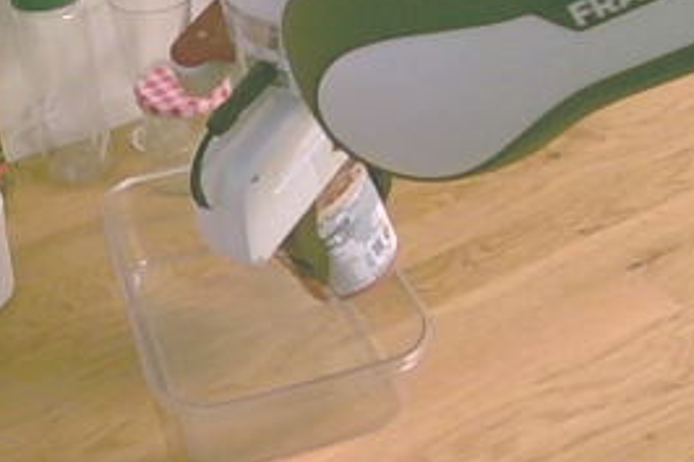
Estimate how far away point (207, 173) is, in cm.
48.0
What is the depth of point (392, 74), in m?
0.335
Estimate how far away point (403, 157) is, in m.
0.362
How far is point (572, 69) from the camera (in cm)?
31.9
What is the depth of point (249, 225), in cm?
50.6
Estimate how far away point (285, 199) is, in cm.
52.6
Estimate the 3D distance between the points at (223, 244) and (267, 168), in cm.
5.6
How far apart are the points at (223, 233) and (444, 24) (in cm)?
22.7
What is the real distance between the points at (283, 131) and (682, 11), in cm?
23.1
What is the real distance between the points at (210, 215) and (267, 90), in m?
0.072
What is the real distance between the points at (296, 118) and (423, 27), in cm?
18.1
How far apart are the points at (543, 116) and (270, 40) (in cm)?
17.3
